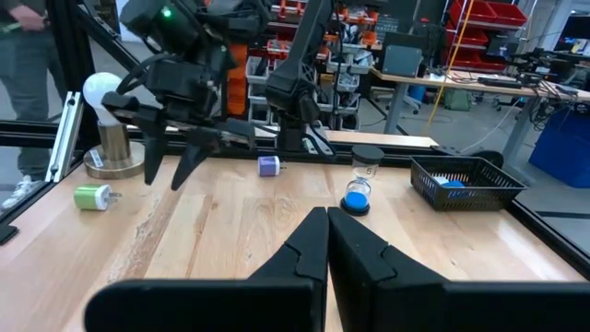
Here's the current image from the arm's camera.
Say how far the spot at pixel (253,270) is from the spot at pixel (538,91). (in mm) around 2644 mm
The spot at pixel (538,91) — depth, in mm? around 2149 mm
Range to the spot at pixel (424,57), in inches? around 80.5 in
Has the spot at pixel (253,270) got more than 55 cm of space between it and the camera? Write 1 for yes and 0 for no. 0
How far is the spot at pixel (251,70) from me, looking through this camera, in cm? around 220.8 cm
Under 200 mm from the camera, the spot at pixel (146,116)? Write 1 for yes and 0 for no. 0
